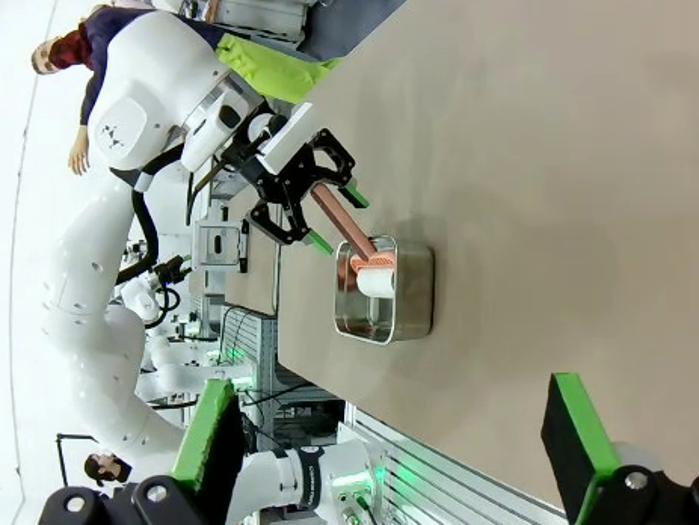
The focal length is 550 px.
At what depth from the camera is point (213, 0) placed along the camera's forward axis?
3121 mm

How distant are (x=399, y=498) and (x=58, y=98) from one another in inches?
179.01

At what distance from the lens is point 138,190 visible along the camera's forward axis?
607mm

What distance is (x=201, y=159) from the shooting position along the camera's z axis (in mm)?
532

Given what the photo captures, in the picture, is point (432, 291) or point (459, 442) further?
point (432, 291)

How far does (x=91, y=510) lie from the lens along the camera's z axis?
3.44 inches

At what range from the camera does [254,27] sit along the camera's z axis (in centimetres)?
370.3

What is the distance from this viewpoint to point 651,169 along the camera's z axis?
1.146 ft

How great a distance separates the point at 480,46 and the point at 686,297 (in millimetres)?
365

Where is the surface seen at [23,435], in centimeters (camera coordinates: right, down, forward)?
(-291.1, 152.1, 411.2)

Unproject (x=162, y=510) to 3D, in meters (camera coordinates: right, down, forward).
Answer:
(-0.034, 0.044, 0.087)

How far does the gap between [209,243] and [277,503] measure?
1818mm

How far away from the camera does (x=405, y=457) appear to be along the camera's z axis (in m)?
0.954

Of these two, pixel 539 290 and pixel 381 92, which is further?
pixel 381 92

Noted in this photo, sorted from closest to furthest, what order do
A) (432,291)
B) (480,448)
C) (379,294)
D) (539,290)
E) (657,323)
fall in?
(657,323), (539,290), (480,448), (432,291), (379,294)

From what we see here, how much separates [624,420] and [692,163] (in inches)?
7.54

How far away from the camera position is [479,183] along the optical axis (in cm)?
55.1

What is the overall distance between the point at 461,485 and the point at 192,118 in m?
0.642

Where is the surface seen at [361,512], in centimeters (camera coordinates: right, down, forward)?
(1.6, 48.8, 100.0)

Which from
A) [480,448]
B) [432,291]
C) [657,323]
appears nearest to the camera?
[657,323]

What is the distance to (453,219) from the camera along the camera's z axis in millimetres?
592

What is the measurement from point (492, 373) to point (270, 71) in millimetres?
1753

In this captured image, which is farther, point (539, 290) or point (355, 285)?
point (355, 285)
